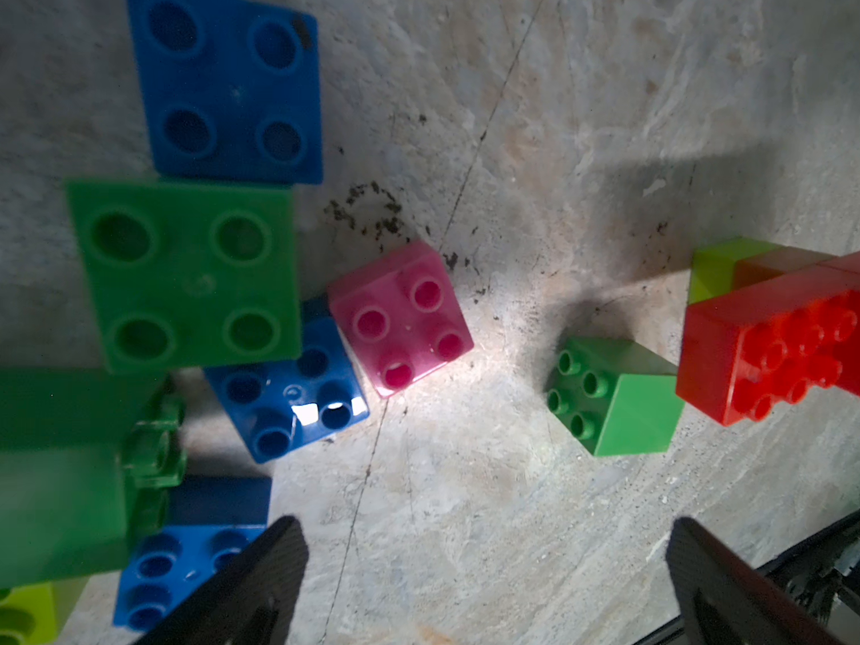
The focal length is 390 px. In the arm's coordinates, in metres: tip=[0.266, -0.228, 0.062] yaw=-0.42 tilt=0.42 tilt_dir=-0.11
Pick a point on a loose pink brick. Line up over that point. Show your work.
Loose pink brick: at (399, 319)
Spot straight below the gripper: (426, 403)
Offset right in the picture ≈ -0.012 m
Offset up in the picture ≈ 0.041 m
Picture right, in the arm's axes = (cos(yaw), sin(yaw)) = (cos(-0.42), sin(-0.42)) = (0.913, -0.408)
Picture up, in the arm's axes = (-sin(yaw), cos(yaw)) = (0.408, 0.913)
Move = offset right × picture right + offset up × picture up = -0.012 × (0.913, -0.408) + 0.041 × (0.408, 0.913) = (0.006, 0.042) m
Goal = tip + move = (0.266, -0.228) + (0.006, 0.042) = (0.272, -0.186) m
Distance to move = √(0.006² + 0.042²) = 0.042 m
Already lined up (within 0.02 m)? 0.042 ≥ 0.02, so no
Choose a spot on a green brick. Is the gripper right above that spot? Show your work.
Green brick: at (122, 293)
Spot straight below the gripper: (426, 403)
Offset right in the picture ≈ -0.061 m
Offset up in the picture ≈ 0.060 m
Picture right, in the arm's axes = (cos(yaw), sin(yaw)) = (cos(-0.42), sin(-0.42)) = (0.913, -0.408)
Picture up, in the arm's axes = (-sin(yaw), cos(yaw)) = (0.408, 0.913)
Move = offset right × picture right + offset up × picture up = -0.061 × (0.913, -0.408) + 0.060 × (0.408, 0.913) = (-0.031, 0.080) m
Goal = tip + move = (0.266, -0.228) + (-0.031, 0.080) = (0.235, -0.148) m
Distance to move = √((-0.031)² + 0.080²) = 0.086 m
Lined up (within 0.02 m)? 0.086 ≥ 0.02, so no
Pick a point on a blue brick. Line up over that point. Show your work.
Blue brick: at (285, 393)
Spot straight below the gripper: (426, 403)
Offset right in the picture ≈ -0.042 m
Offset up in the picture ≈ 0.026 m
Picture right, in the arm's axes = (cos(yaw), sin(yaw)) = (cos(-0.42), sin(-0.42)) = (0.913, -0.408)
Picture up, in the arm's axes = (-sin(yaw), cos(yaw)) = (0.408, 0.913)
Move = offset right × picture right + offset up × picture up = -0.042 × (0.913, -0.408) + 0.026 × (0.408, 0.913) = (-0.028, 0.041) m
Goal = tip + move = (0.266, -0.228) + (-0.028, 0.041) = (0.238, -0.187) m
Distance to move = √((-0.028)² + 0.041²) = 0.050 m
Already lined up (within 0.02 m)? 0.050 ≥ 0.02, so no
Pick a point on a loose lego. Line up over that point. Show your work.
Loose lego: at (188, 270)
Spot straight below the gripper: (426, 403)
Offset right in the picture ≈ -0.051 m
Offset up in the picture ≈ 0.063 m
Picture right, in the arm's axes = (cos(yaw), sin(yaw)) = (cos(-0.42), sin(-0.42)) = (0.913, -0.408)
Picture up, in the arm's axes = (-sin(yaw), cos(yaw)) = (0.408, 0.913)
Move = offset right × picture right + offset up × picture up = -0.051 × (0.913, -0.408) + 0.063 × (0.408, 0.913) = (-0.021, 0.078) m
Goal = tip + move = (0.266, -0.228) + (-0.021, 0.078) = (0.245, -0.150) m
Distance to move = √((-0.021)² + 0.078²) = 0.081 m
Already lined up (within 0.02 m)? 0.081 ≥ 0.02, so no
